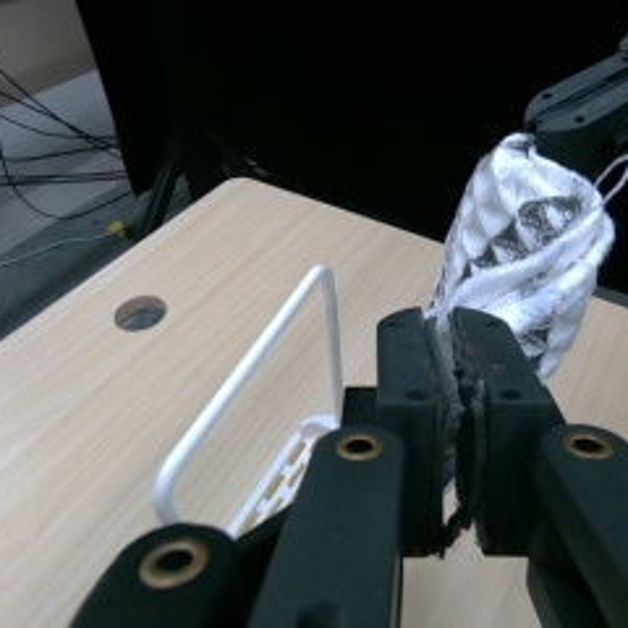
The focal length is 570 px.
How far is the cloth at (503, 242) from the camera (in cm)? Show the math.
Physical size ≈ 4.2 cm
Edges: (454, 223), (595, 279)
Size in the image = √((595 − 454)² + (279 − 223)²) = 152 px
Depth = focal length × physical size / size in the image = 570 × 4.2 / 152 = 15.8 cm
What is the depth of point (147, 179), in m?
1.571
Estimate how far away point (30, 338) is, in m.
0.525
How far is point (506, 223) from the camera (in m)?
0.151
